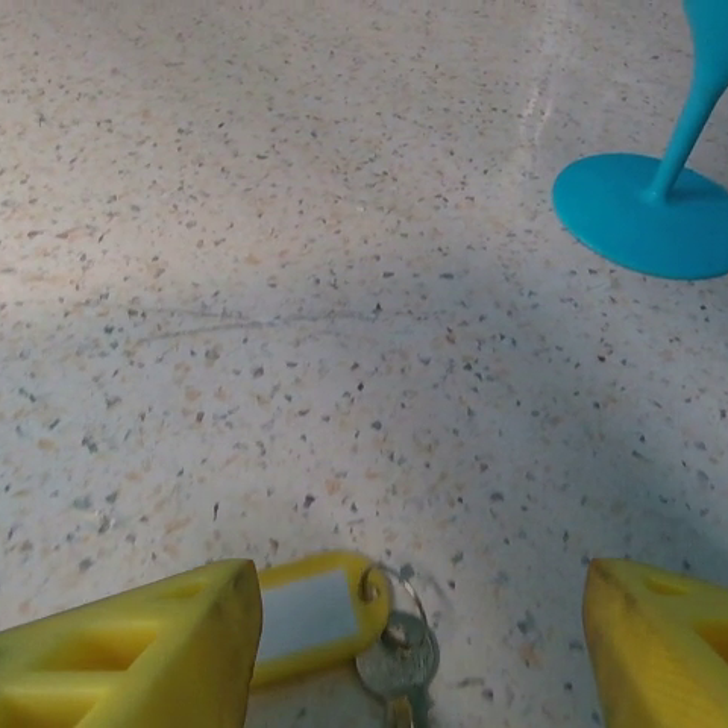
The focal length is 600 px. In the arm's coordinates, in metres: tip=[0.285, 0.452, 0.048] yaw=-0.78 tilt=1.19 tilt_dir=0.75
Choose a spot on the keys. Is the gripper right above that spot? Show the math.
Keys: at (399, 663)
Going straight down, the gripper lands at: (406, 654)
Error right in the picture: about -0.001 m
Error up in the picture: about -0.001 m
Picture right, in the arm's axes = (cos(yaw), sin(yaw)) = (cos(-0.78), sin(-0.78)) = (0.711, -0.703)
Picture up, in the arm's axes = (-sin(yaw), cos(yaw)) = (0.703, 0.711)
Move = error right * picture right + error up * picture up = -0.001 * (0.711, -0.703) + (-0.001) * (0.703, 0.711) = (-0.001, 0.000) m
New position = tip + move = (0.285, 0.452) + (-0.001, 0.000) = (0.284, 0.452) m
Length of the move = sqrt((-0.001)^2 + 0.000^2) = 0.001 m
Lined up (within 0.02 m)? 0.001 < 0.02, so yes
